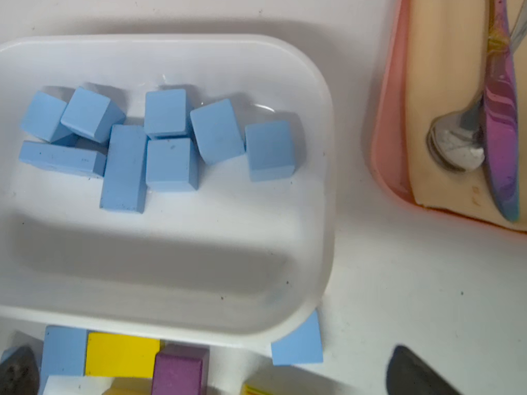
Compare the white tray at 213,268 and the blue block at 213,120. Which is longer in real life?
The white tray

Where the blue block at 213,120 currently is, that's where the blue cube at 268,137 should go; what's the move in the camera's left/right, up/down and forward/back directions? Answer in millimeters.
37 mm to the left, 12 mm up, 8 mm forward

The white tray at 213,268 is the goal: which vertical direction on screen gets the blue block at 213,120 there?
Down

